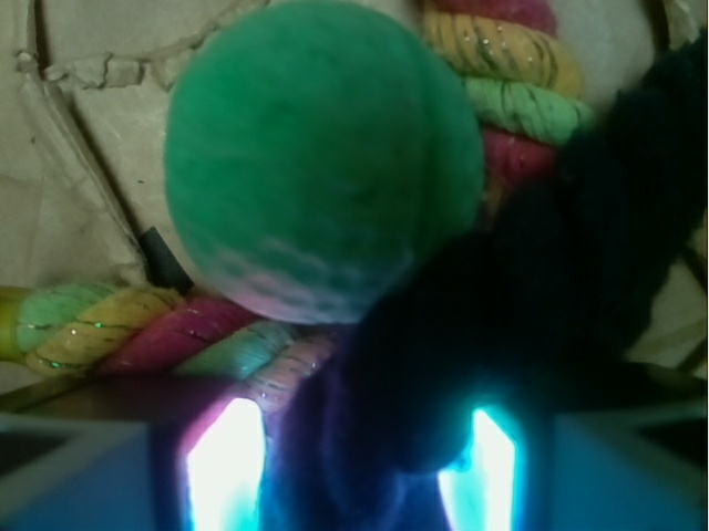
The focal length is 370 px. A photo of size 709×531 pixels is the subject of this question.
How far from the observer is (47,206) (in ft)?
0.218

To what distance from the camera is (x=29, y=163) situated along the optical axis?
0.210 ft

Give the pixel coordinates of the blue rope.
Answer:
[532,278]

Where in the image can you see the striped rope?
(156, 333)

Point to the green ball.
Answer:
(322, 155)

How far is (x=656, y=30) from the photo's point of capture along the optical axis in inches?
2.27

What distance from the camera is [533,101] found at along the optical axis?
0.056 m

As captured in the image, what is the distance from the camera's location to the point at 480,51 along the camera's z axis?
5.5 centimetres
